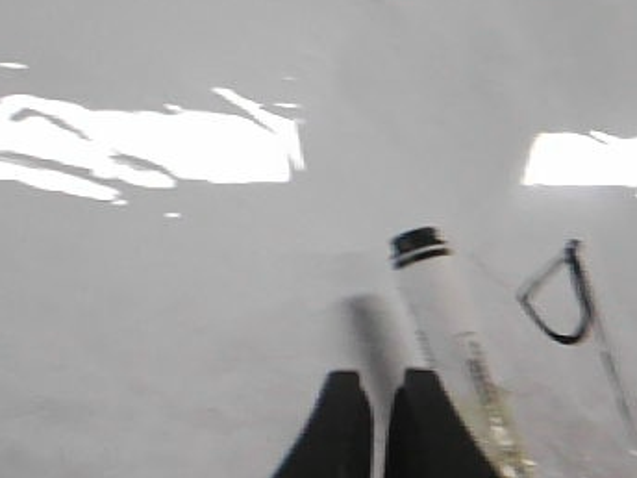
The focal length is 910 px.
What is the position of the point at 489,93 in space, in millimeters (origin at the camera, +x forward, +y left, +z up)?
(314, -60, 51)

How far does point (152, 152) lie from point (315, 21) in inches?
3.08

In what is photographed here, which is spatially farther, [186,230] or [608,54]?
[608,54]

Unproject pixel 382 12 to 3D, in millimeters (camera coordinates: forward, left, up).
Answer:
(299, -21, 76)

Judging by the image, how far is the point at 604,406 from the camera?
285 millimetres

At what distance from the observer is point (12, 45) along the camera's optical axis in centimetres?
22.2

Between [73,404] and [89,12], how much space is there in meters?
0.10

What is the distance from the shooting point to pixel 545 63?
33.9 centimetres

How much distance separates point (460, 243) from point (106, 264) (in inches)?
4.39

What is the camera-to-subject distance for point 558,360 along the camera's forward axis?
0.925ft

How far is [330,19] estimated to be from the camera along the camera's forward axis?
0.28 m

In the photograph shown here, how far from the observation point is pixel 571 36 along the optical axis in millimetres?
357

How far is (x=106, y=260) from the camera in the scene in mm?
215

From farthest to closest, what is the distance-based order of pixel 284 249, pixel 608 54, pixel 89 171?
pixel 608 54 → pixel 284 249 → pixel 89 171

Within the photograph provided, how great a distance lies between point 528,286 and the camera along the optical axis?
0.941ft

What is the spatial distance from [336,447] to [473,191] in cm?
20.6

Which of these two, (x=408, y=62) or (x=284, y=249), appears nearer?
(x=284, y=249)

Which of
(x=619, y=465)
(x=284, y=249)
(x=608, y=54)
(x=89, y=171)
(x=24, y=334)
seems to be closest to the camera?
(x=24, y=334)

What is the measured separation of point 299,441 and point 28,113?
0.490 feet

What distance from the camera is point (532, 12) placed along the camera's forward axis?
348 millimetres

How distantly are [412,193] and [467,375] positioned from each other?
7.0 cm

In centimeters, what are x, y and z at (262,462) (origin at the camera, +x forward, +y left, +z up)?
(21.7, 1.3, -5.1)
